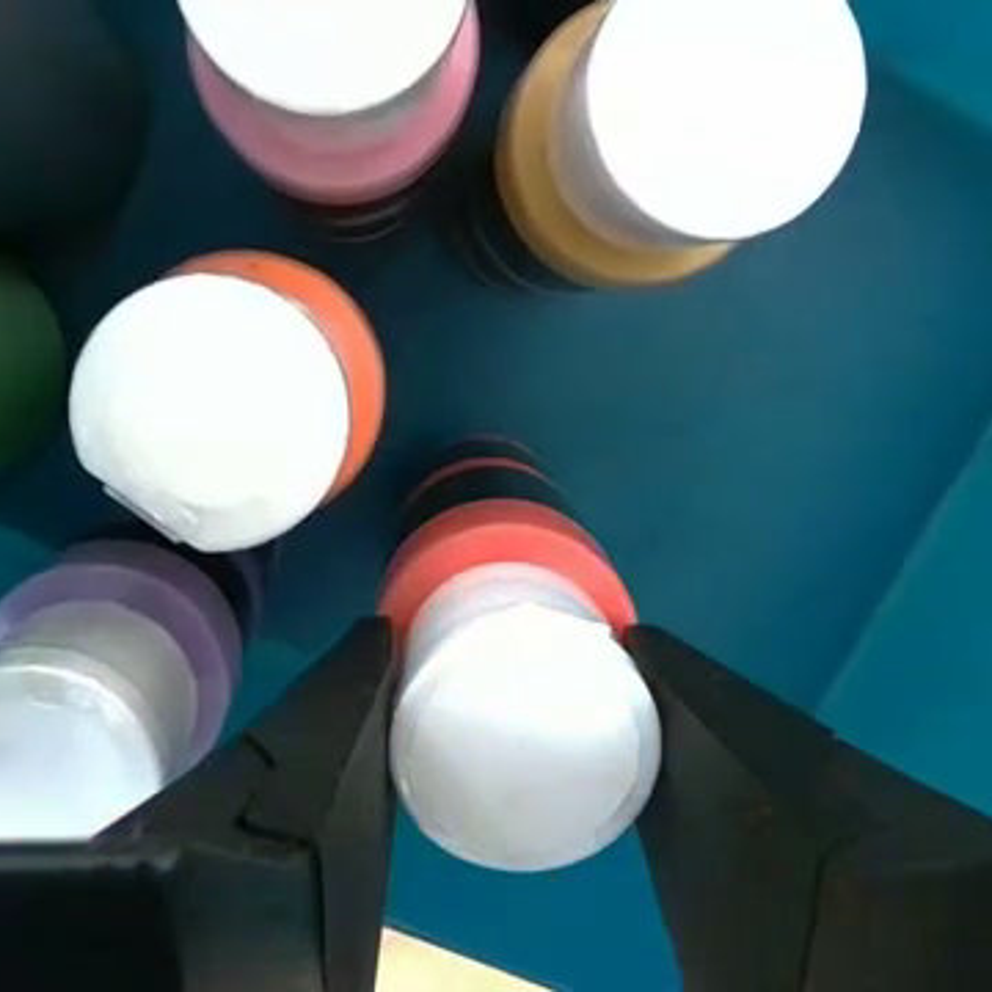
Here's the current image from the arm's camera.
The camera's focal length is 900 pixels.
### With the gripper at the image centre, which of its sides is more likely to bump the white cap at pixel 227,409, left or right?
left

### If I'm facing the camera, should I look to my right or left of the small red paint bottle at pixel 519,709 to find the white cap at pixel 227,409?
right

